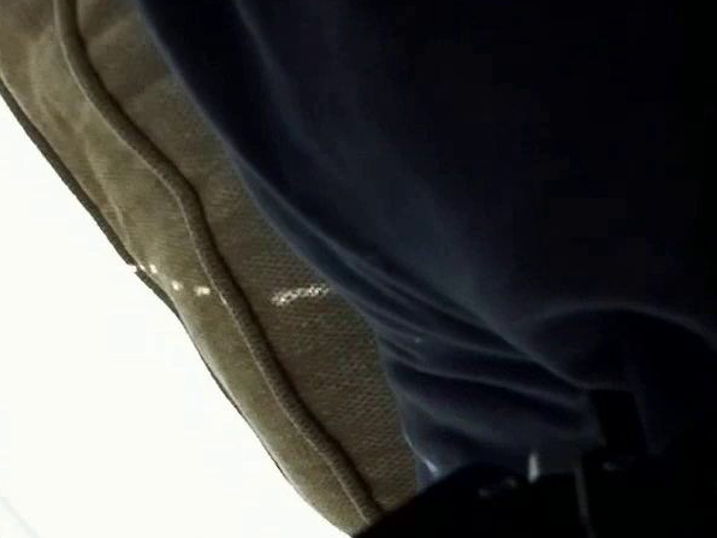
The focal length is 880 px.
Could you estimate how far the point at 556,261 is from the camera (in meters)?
0.128

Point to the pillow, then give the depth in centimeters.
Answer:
[546, 173], 12.7 centimeters

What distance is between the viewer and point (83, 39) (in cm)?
40.8

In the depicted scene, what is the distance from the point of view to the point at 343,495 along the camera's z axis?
406mm

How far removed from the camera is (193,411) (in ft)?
1.824

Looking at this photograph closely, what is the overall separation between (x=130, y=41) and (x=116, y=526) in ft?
1.100

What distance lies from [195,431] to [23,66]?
23.1cm

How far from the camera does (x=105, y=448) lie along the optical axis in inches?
22.70

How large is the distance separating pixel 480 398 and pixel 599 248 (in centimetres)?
4.4

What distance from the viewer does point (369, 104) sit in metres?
0.138

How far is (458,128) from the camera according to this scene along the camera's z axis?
13.1 centimetres

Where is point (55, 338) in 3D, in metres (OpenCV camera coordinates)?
(-0.181, 0.043, 0.566)

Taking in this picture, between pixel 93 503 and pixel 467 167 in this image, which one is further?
pixel 93 503

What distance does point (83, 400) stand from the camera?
0.571m

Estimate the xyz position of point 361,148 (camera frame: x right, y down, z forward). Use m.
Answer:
(0.001, -0.019, 0.143)

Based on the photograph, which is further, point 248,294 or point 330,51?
point 248,294

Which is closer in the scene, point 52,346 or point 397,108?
point 397,108
